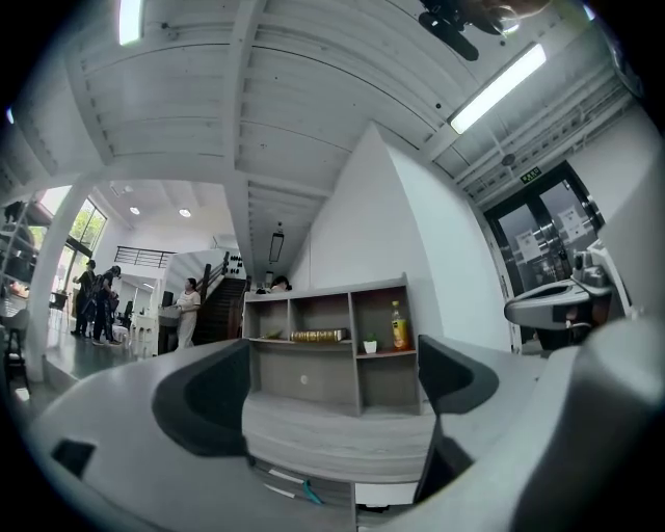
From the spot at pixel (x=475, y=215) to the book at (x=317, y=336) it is 277 cm.
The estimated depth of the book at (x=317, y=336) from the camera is 62 cm.
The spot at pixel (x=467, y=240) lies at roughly 106 cm from the camera.
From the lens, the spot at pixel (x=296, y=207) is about 238 cm away.
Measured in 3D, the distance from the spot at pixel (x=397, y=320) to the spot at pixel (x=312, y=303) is 46 cm.
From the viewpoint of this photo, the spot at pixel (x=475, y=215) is 188 cm away.
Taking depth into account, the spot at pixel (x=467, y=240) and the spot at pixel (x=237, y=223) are 309 cm apart.
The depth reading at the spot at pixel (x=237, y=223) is 238 cm.
